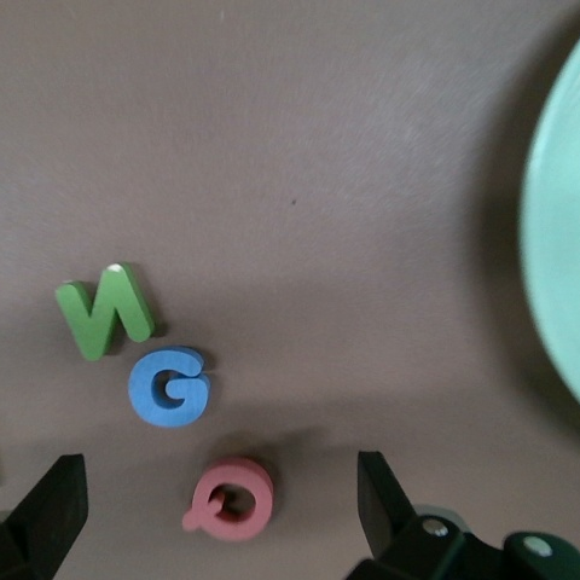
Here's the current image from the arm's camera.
You're looking through the wrist camera. How would you move to aim straight at the green plate at pixel (579, 204)?
Right by 13 centimetres / up by 9 centimetres.
What's the approach-axis offset to the green plate at pixel (579, 204) from the fingertips?
Roughly 1 centimetre.
